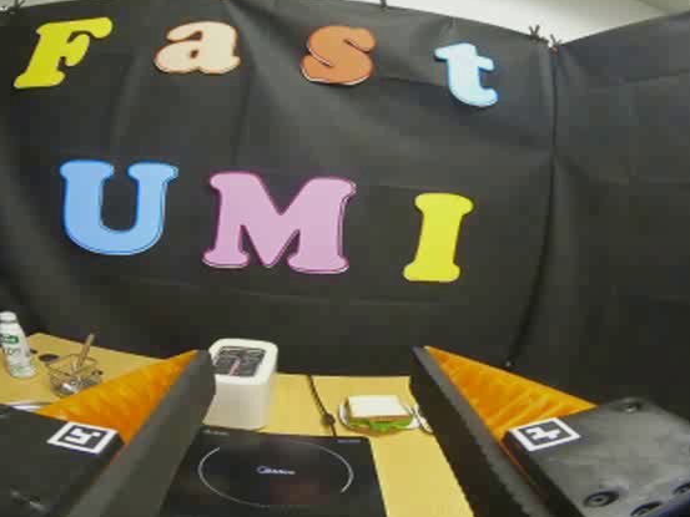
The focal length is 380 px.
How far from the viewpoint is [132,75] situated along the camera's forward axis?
2.654 feet

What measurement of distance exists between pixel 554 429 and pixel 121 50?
1230 millimetres

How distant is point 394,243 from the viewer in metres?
0.978

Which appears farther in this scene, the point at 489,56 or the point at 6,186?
the point at 489,56

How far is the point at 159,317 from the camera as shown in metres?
0.912

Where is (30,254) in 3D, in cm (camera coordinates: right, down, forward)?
(-89.5, 1.6, 79.1)

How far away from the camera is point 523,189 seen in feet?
3.329

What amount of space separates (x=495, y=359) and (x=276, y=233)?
0.799 m

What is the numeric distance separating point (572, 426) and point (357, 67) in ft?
3.457

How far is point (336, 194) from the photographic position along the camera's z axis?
0.939 meters

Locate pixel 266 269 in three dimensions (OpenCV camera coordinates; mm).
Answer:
(-197, 33, 942)

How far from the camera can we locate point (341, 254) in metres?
0.961

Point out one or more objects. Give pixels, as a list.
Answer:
- sandwich plate (376, 414)
- induction cooktop (275, 492)

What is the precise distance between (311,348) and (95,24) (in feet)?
4.116

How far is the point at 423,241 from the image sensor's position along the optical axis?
0.990m

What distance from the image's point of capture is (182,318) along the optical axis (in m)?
0.920
